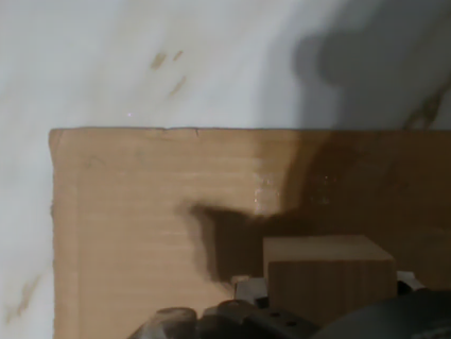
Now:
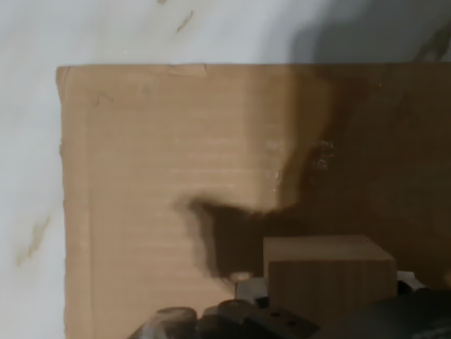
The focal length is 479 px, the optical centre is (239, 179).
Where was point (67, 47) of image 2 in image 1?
[61, 109]
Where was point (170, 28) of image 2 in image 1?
[162, 92]
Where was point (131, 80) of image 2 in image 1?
[123, 142]
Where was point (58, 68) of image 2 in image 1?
[51, 131]
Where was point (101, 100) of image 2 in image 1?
[93, 162]
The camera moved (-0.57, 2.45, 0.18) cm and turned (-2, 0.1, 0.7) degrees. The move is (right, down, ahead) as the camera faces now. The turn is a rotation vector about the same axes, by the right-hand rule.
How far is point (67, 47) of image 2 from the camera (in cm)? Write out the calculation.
Match in image 1: (61, 109)
Lens distortion: small
Corrected for the turn = (61, 109) rotated by (2, -0.1, -0.7) degrees = (58, 94)
Parallax in y = 94 - 47 = 47 px
Pixels from centre = 94 - 179 = -85 px
Depth = (focal length * move down - pixels from centre * move ahead) / parallax = (479 * 2.45 - (-85) * 0.18) / 47 = (1173.55 - (-15.3)) / 47 = 1188.85 / 47 = 25.3 cm
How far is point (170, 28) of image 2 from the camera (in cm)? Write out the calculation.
Match in image 1: (162, 92)
Lens distortion: small
Corrected for the turn = (162, 92) rotated by (2, -0.1, -0.7) degrees = (159, 76)
Parallax in y = 76 - 28 = 48 px
Pixels from centre = 76 - 179 = -103 px
Depth = (focal length * move down - pixels from centre * move ahead) / parallax = (479 * 2.45 - (-103) * 0.18) / 48 = (1173.55 - (-18.54)) / 48 = 1192.09 / 48 = 24.8 cm
